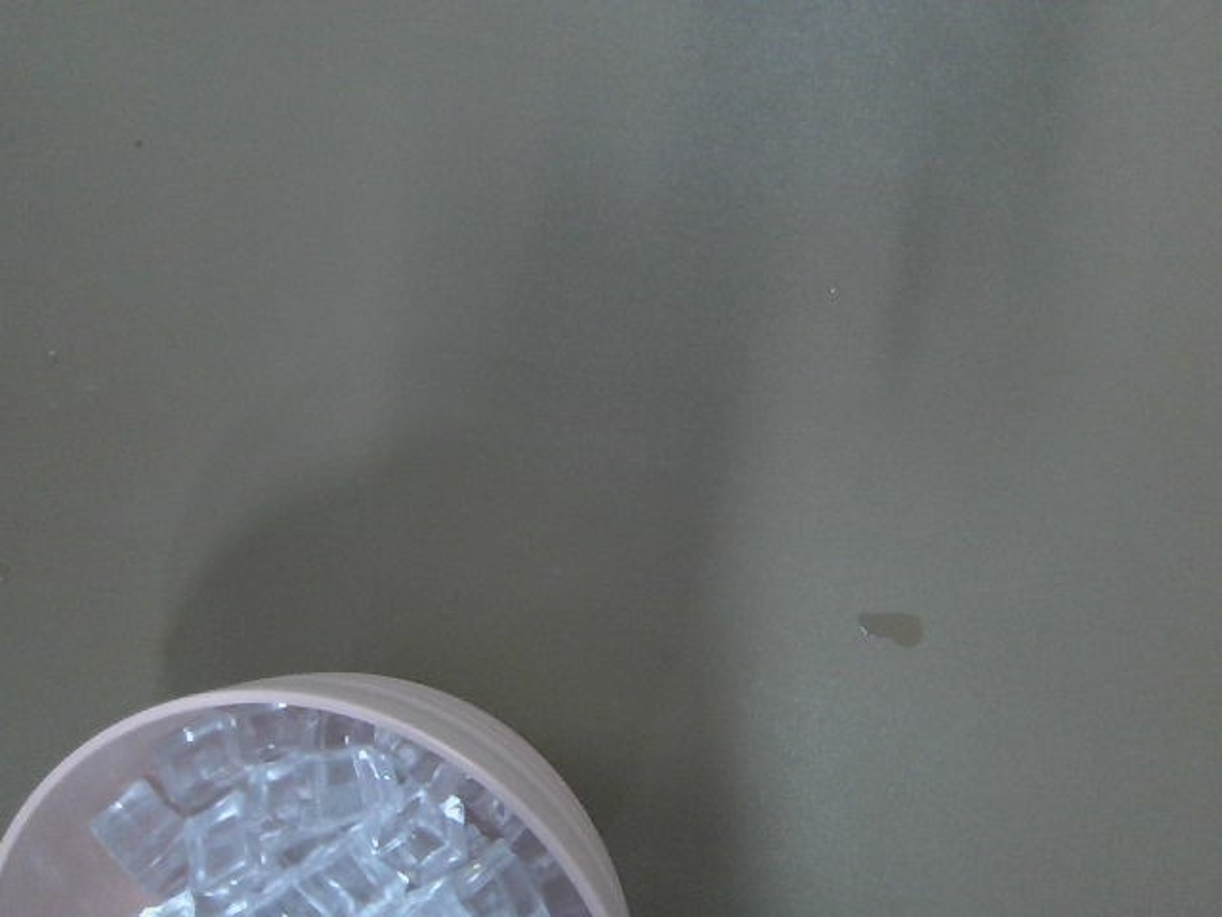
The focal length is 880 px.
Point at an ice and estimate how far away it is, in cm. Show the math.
Position in the image: (138, 826)
Edges: (117, 803), (184, 879)
Span in the image = √((184 − 117)² + (879 − 803)²) = 101 px
Actual span ≈ 3.3 cm
Distance = focal length × actual span / span in the image = 880 × 3.3 / 101 = 28.8 cm
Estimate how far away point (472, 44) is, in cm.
31.1
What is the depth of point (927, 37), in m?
0.289
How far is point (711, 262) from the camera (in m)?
0.305
